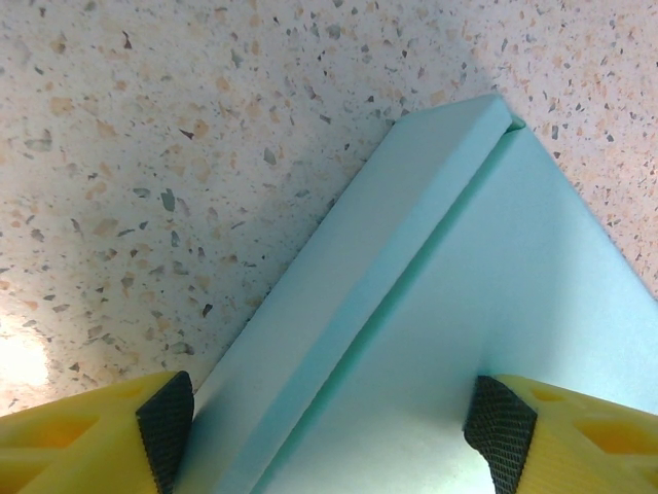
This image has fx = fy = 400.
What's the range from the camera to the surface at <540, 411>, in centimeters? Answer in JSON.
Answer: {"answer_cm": 7.0}
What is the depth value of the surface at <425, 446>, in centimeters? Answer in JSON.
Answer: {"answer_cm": 9.2}
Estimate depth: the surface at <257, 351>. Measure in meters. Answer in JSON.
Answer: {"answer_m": 0.091}
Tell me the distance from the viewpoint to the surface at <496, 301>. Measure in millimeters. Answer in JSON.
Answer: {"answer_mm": 88}
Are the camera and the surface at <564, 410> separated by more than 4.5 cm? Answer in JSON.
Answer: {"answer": true}
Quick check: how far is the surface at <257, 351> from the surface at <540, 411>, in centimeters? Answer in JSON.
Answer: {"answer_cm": 5.8}
